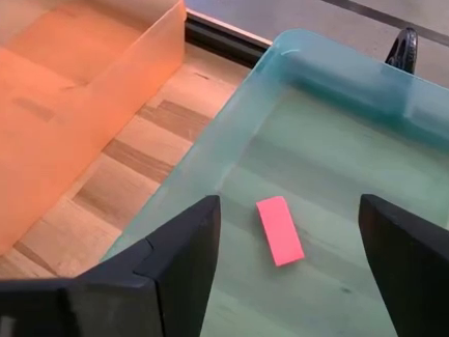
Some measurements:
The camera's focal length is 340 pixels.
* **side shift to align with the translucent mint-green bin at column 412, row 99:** right: 10.5 centimetres
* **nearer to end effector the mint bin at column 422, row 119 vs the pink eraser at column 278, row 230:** the pink eraser
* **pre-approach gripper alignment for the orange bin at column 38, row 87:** left: 21.7 centimetres and up: 0.2 centimetres
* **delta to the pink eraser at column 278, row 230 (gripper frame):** right: 0.1 centimetres, down: 8.3 centimetres and forward: 11.0 centimetres
